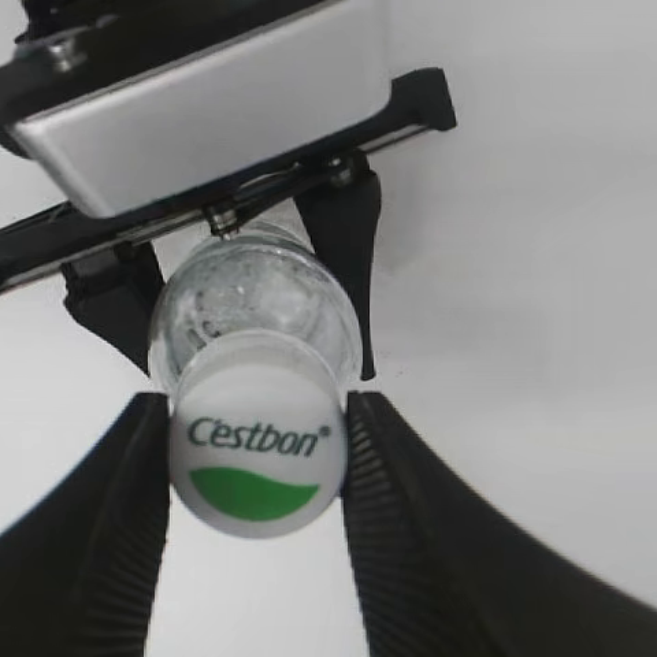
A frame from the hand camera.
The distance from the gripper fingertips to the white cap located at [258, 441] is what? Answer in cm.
1.2 cm
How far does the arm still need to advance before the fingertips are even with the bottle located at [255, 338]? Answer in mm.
10 mm
